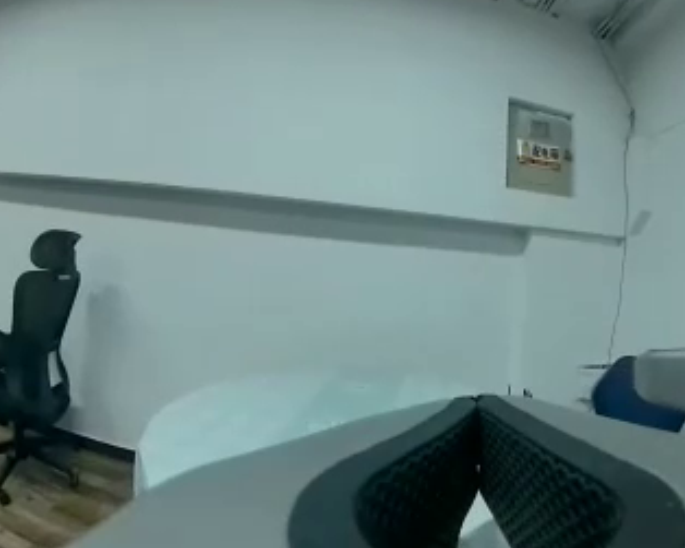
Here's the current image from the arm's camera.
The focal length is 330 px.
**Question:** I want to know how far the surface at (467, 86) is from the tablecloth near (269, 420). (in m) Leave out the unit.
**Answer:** 1.72

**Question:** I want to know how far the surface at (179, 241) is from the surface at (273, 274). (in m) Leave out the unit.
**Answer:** 0.51

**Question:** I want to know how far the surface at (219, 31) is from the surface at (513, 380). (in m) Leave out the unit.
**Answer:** 2.44

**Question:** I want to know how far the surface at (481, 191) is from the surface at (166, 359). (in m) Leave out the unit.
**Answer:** 1.77

